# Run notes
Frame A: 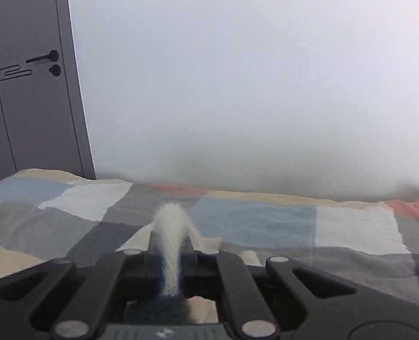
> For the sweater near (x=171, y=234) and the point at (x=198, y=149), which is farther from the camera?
The point at (x=198, y=149)
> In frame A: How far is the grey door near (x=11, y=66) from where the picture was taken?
49.5 inches
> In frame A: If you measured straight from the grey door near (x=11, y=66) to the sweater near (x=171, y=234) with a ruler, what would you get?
61.4 inches
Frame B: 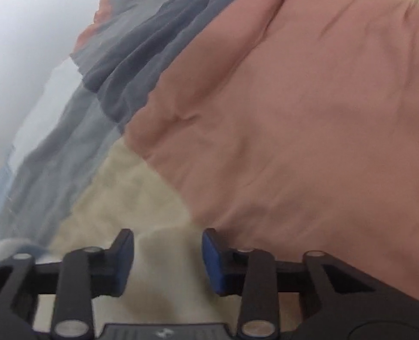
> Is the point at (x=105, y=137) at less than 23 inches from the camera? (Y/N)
Y
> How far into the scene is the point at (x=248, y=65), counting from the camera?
7.8 inches
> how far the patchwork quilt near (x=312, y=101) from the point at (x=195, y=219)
3.4 inches
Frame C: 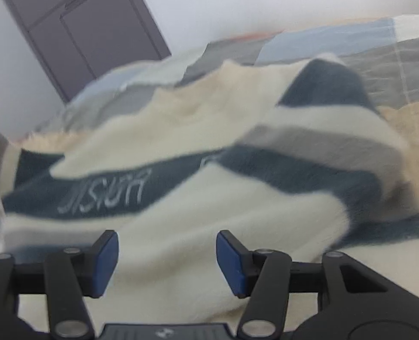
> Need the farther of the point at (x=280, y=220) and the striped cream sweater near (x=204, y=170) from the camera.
The striped cream sweater near (x=204, y=170)
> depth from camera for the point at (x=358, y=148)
9.1 inches
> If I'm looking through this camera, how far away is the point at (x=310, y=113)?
11.4 inches
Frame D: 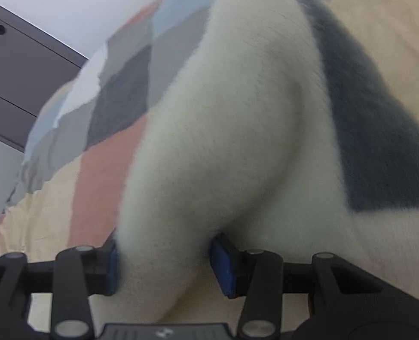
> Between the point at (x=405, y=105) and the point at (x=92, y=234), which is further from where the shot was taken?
The point at (x=92, y=234)
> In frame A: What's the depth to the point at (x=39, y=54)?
47.6 inches
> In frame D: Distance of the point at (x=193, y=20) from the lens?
17.8 inches
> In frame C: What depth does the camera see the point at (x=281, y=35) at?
25.4 inches
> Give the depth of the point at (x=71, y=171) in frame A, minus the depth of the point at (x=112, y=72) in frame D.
31.1 inches
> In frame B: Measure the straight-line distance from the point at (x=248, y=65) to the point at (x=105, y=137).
5.3 inches
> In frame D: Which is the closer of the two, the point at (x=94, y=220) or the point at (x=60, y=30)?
The point at (x=94, y=220)
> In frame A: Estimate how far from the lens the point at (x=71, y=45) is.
46.1 inches
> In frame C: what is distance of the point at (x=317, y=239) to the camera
7.8 inches
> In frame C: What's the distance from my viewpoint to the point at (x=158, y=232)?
9.8 inches
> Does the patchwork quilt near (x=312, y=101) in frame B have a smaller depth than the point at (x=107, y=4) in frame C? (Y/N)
Y
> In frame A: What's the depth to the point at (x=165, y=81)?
45.8 inches
